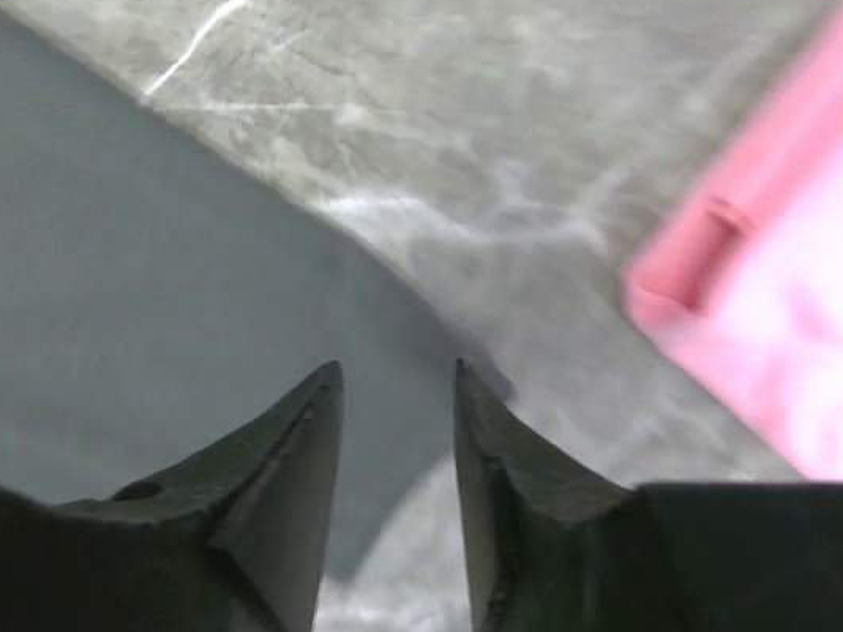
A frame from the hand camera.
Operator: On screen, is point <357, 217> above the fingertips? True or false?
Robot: True
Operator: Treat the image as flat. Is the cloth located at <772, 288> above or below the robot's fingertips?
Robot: Above
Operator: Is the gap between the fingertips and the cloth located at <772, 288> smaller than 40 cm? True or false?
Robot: True
